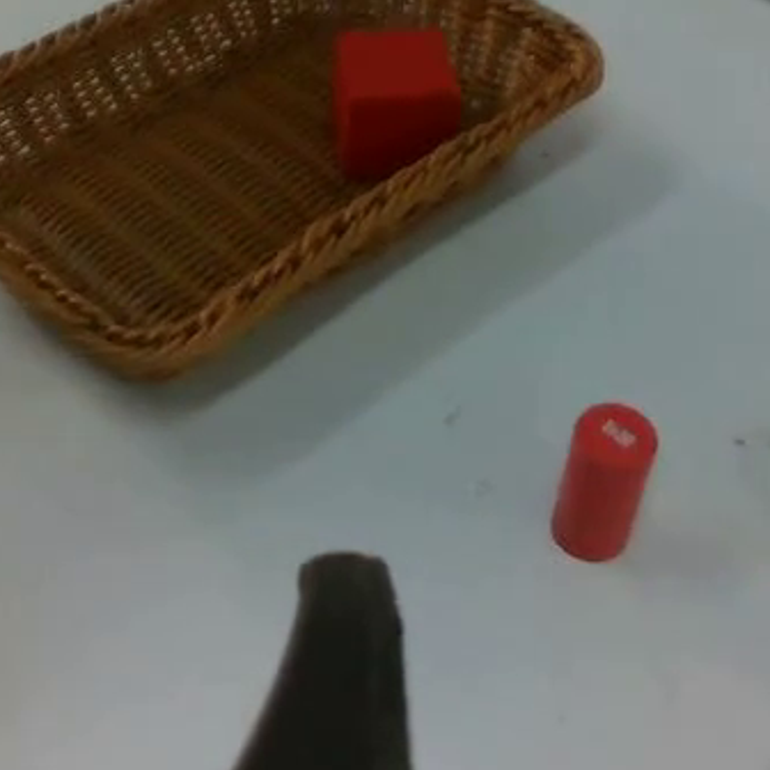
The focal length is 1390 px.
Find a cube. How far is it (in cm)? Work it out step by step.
Pixel: (395, 97)
Edge pixels: (332, 107), (461, 102)
Span in pixels = √((461 - 332)² + (107 - 102)²) = 129 px
True span ≈ 5.6 cm
Distance = focal length × true span / span in pixels = 1390 × 5.6 / 129 = 60.3 cm
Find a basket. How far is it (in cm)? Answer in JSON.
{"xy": [108, 344], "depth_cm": 52.3}
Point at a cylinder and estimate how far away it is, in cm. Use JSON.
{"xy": [606, 482], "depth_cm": 48.6}
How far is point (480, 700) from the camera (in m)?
0.483
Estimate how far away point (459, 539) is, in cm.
53.0
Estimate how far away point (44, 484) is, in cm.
55.1
